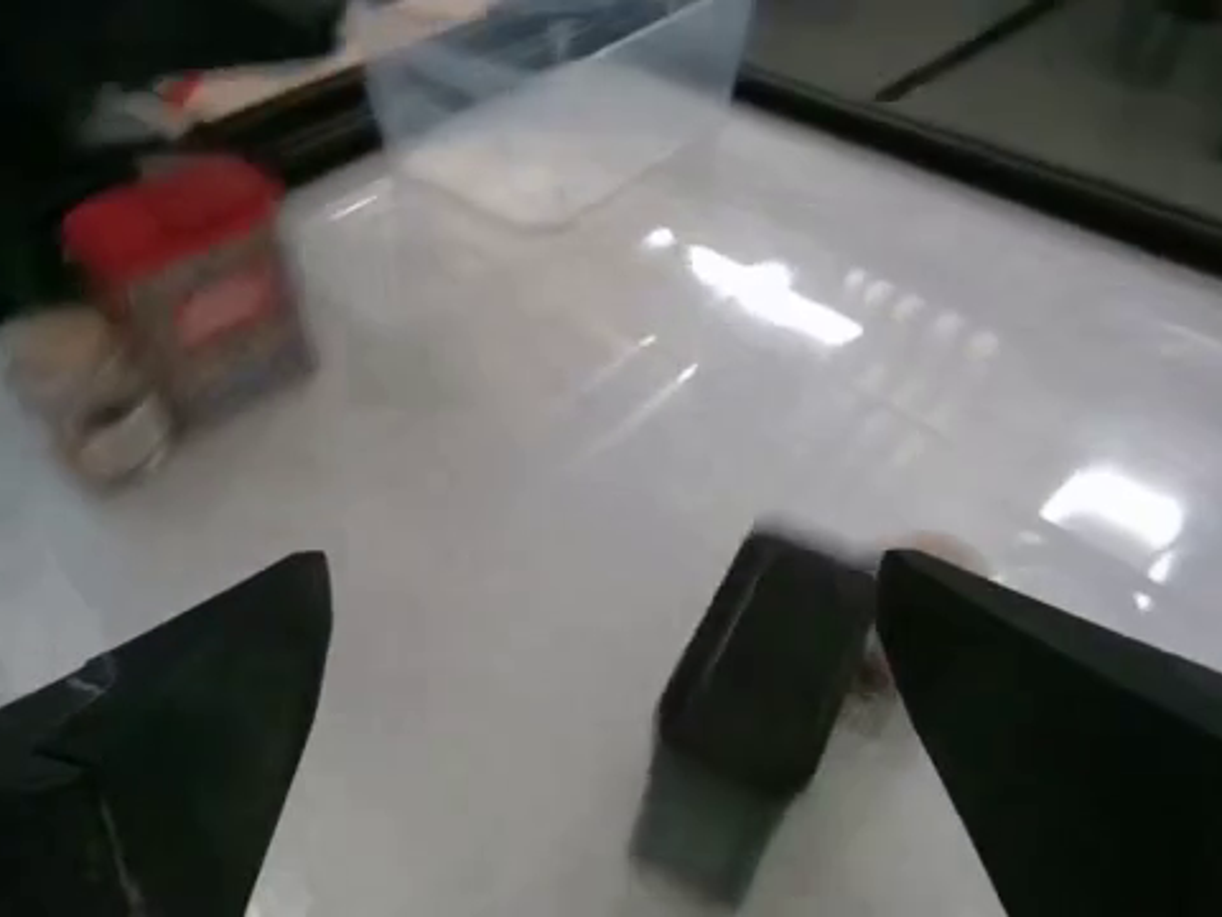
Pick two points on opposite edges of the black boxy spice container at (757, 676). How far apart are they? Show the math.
True size ≈ 3.3 cm
Edge pixels: (670, 677), (820, 752)
Size in pixels = √((820 − 670)² + (752 − 677)²) = 168 px
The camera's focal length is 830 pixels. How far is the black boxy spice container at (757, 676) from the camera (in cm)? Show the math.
Depth = focal length × true size ÷ size in pixels = 830 × 3.3 ÷ 168 = 16.3 cm
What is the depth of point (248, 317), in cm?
30.9
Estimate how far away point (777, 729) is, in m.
0.164
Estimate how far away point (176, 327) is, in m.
0.290
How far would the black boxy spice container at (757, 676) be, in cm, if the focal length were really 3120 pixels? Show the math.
Depth = focal length × true size ÷ size in pixels = 3120 × 3.3 ÷ 168 = 61.3 cm
